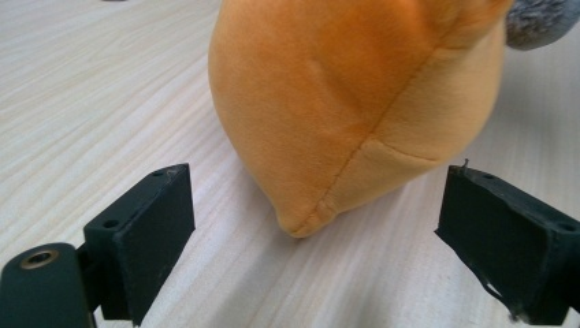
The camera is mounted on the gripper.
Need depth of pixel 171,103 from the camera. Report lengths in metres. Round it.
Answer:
Pixel 171,103 sits about 0.19 m away.
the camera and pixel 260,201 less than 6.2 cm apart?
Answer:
No.
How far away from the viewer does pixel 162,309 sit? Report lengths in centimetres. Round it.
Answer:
Roughly 12 cm.
